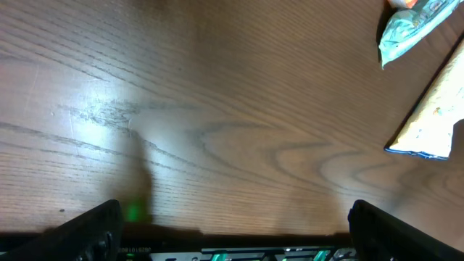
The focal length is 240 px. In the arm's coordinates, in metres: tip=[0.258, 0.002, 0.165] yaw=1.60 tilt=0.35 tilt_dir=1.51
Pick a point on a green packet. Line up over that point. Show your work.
Green packet: pixel (413, 22)
Going straight down, the gripper lands at: (173, 87)
Gap right in the picture ≈ 0.275 m
Gap up in the picture ≈ 0.061 m
Picture right, in the arm's axes = (cos(yaw), sin(yaw)) = (cos(1.60), sin(1.60)) = (-0.029, 1.000)
Picture up, in the arm's axes = (-sin(yaw), cos(yaw)) = (-1.000, -0.029)
Move = gap right · picture right + gap up · picture up = 0.275 · (-0.029, 1.000) + 0.061 · (-1.000, -0.029) = (-0.069, 0.273) m
Target = tip + move = (0.258, 0.002) + (-0.069, 0.273) = (0.189, 0.275) m
Distance to move = √((-0.069)² + 0.273²) = 0.282 m
Already lined up (within 0.02 m)? 0.282 ≥ 0.02, so no
